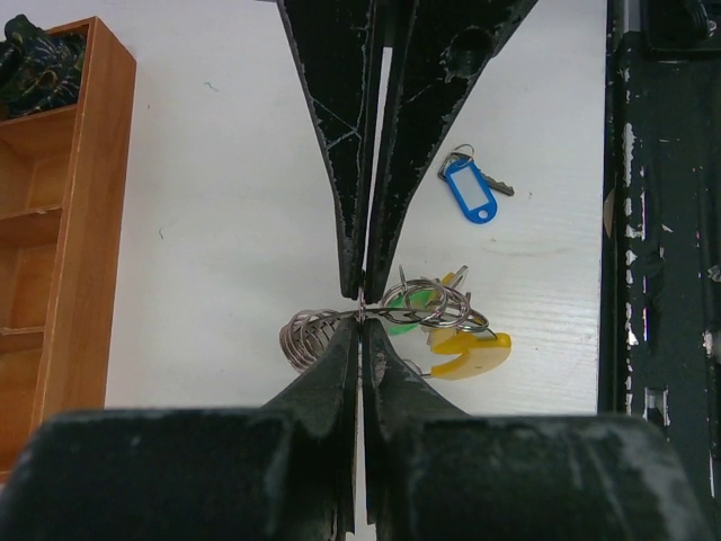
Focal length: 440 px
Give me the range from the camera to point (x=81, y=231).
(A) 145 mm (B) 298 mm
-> (B) 298 mm
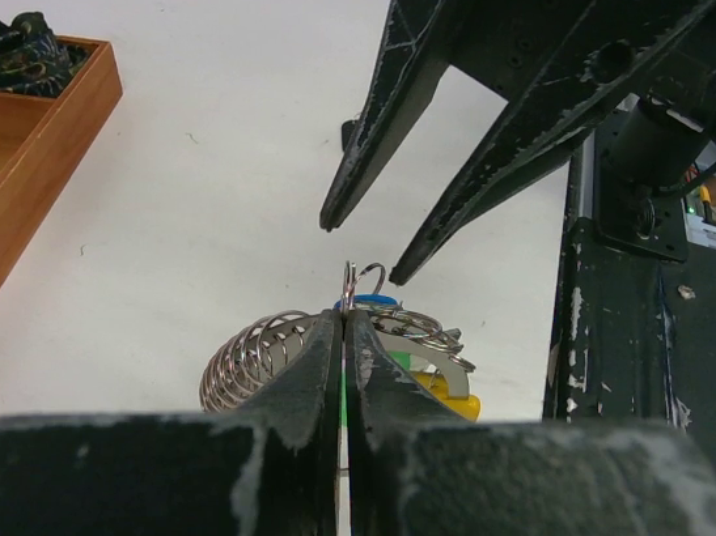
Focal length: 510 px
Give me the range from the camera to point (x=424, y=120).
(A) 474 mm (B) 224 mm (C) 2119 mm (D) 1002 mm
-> (A) 474 mm
